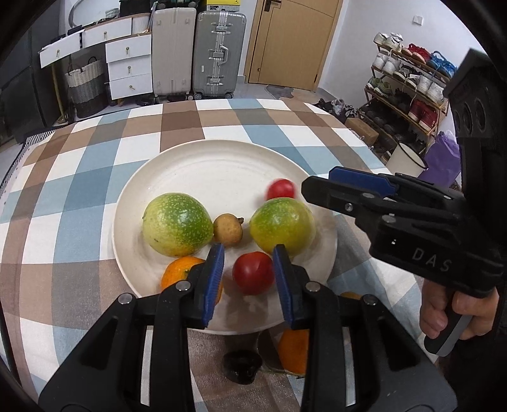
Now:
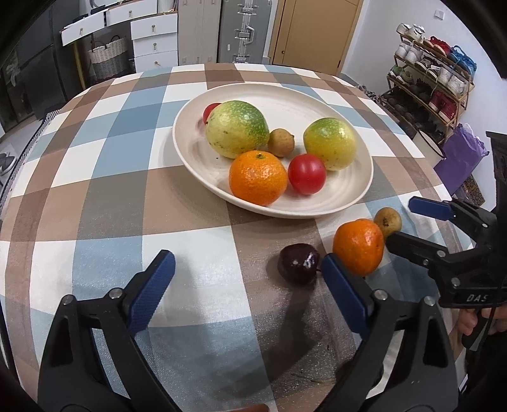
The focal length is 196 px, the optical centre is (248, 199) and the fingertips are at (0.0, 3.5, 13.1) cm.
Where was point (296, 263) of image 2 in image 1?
[237, 374]
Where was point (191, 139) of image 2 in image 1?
[136, 228]
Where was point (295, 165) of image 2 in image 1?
[239, 268]
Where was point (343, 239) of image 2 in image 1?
[286, 348]
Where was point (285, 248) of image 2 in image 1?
[229, 352]
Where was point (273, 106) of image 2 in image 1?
[228, 165]
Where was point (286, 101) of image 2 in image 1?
[243, 157]
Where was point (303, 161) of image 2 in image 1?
[247, 263]
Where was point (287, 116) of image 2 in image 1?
[243, 176]
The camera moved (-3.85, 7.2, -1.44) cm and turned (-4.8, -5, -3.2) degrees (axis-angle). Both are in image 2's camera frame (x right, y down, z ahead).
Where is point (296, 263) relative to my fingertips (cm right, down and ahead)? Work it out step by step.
Match in image 1: (237, 374)
Lens distortion: too large to triangulate
Depth ~ 12.4 cm
Right of the camera ~ 3.3 cm
Down from the camera ~ 4.3 cm
Offset = (right, down, depth) - fingertips = (3.3, 4.3, 12.4) - (0.0, 3.5, 13.1) = (3.3, 0.8, -0.7) cm
Between the fingers? maybe
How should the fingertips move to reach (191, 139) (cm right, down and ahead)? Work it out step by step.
Match in image 1: (136, 228)
Lens distortion: too large to triangulate
Depth ~ 20.1 cm
Right of the camera ~ -6.1 cm
Down from the camera ~ -6.5 cm
Offset = (right, down, depth) - fingertips = (-6.1, -6.5, 20.1) - (0.0, 3.5, 13.1) = (-6.1, -10.0, 7.0) cm
Between the fingers? no
